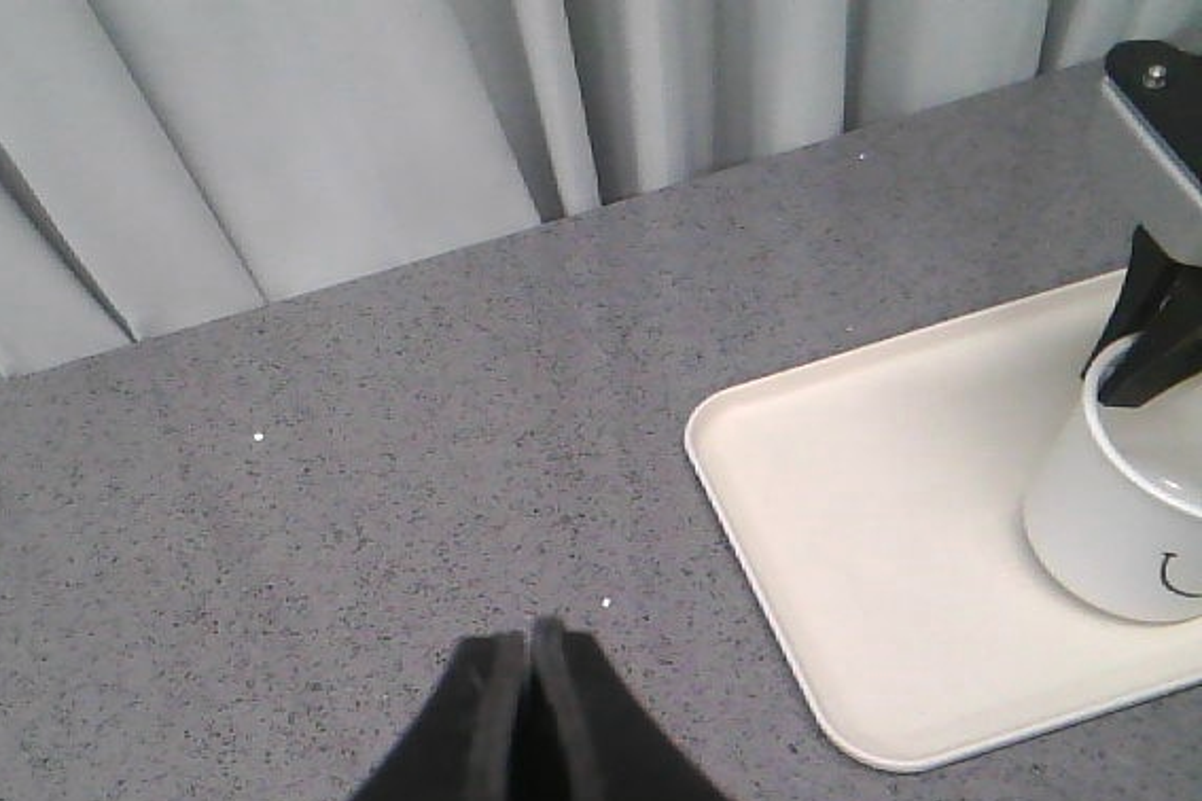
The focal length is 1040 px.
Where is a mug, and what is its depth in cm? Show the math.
Location: (1114, 496)
Opposite edges: (1111, 346), (1111, 613)
Apparent size = 613 − 346 = 267 px
Actual size ≈ 10.7 cm
Distance from the camera = focal length × actual size ÷ apparent size = 1040 × 10.7 ÷ 267 = 41.7 cm
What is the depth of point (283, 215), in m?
0.65
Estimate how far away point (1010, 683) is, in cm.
43.0
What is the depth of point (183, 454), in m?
0.61
